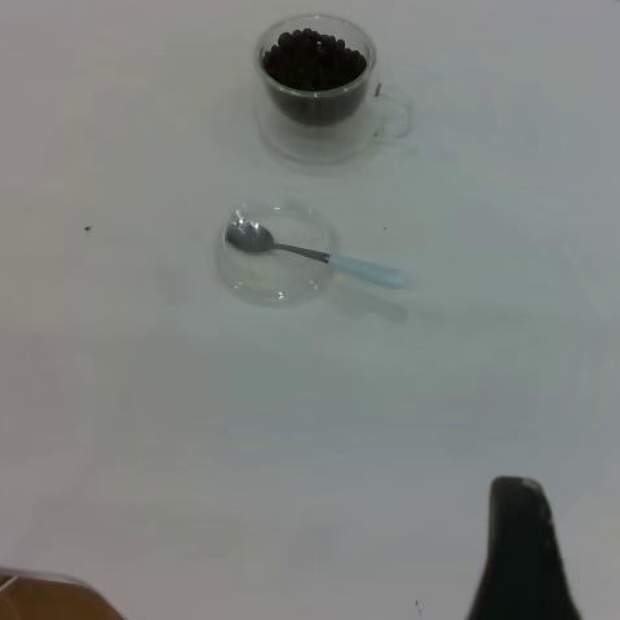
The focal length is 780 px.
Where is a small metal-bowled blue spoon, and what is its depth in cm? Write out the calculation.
Location: (246, 235)
Endpoints: (227, 229), (402, 288)
Span in pixels = sqrt((402 - 227)^2 + (288 - 229)^2) = 185 px
Real span ≈ 13.3 cm
Depth = focal length * real span / span in pixels = 780 * 13.3 / 185 = 56.1 cm
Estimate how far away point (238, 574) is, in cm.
44.8
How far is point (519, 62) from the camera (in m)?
0.678
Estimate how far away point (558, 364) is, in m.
0.526
